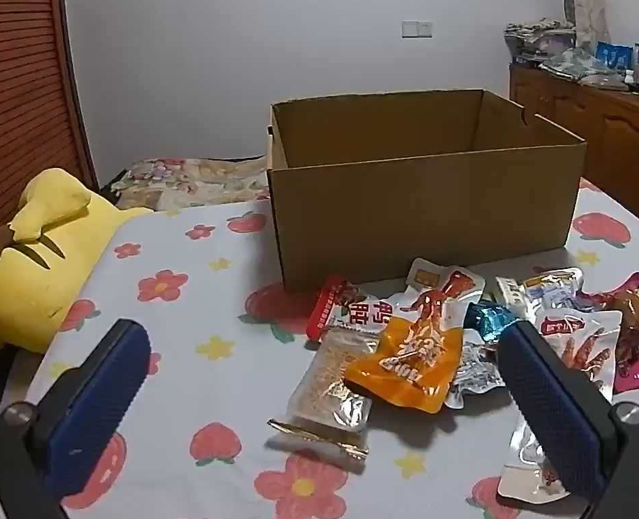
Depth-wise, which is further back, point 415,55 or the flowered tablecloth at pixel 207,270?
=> point 415,55
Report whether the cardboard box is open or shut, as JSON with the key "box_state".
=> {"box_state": "open"}
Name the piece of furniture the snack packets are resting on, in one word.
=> Table
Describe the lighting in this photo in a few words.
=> Fairly bright, soft indoor light
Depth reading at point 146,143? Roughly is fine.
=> 2.1 m
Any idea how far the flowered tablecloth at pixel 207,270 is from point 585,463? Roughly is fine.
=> 0.4 m
